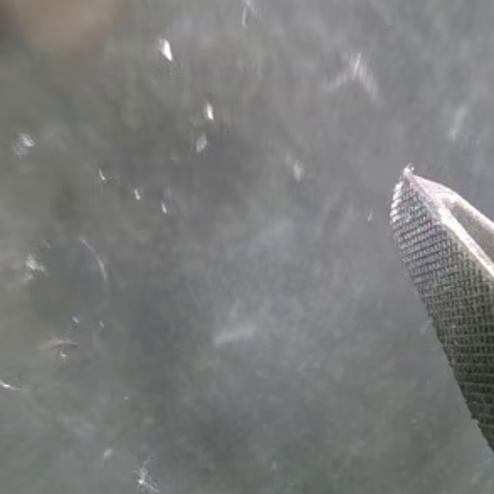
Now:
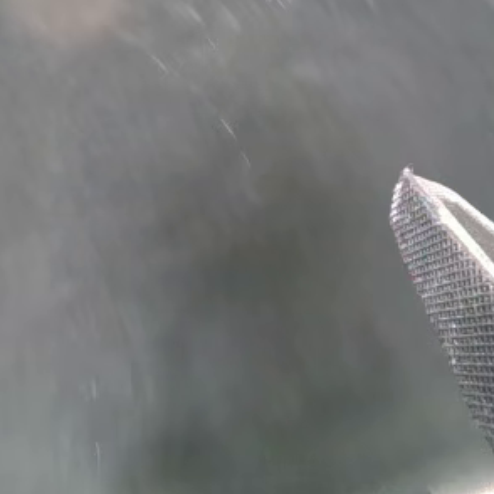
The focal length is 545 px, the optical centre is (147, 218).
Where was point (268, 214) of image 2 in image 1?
out of view
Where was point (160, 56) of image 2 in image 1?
out of view
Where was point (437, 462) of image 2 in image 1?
out of view
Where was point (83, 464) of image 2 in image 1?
out of view
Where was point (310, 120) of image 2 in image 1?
[259, 421]
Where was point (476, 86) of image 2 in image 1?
hidden
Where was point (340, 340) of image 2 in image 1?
out of view
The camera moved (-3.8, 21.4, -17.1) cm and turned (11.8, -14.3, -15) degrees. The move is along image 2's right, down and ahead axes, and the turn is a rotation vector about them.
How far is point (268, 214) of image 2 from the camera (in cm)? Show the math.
Same point in image 1: out of view, so can't triangulate
Depth ≈ 34.1 cm
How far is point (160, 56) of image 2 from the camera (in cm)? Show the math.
Same point in image 1: out of view, so can't triangulate
Depth ≈ 39.5 cm
